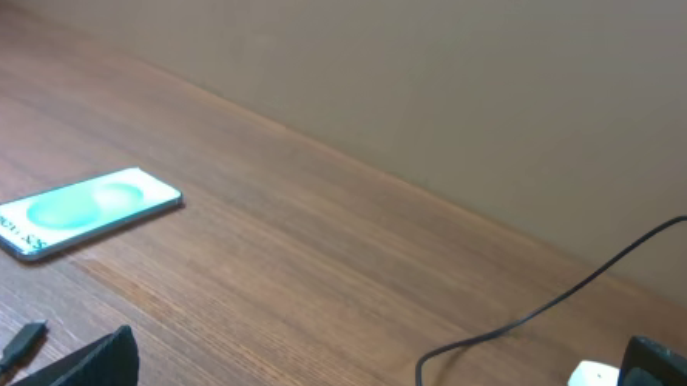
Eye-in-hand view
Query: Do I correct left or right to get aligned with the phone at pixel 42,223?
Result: left
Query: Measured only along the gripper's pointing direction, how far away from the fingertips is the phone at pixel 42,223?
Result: 0.251 m
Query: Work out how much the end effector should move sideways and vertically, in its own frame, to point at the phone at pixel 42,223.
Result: left 0.255 m, down 0.115 m
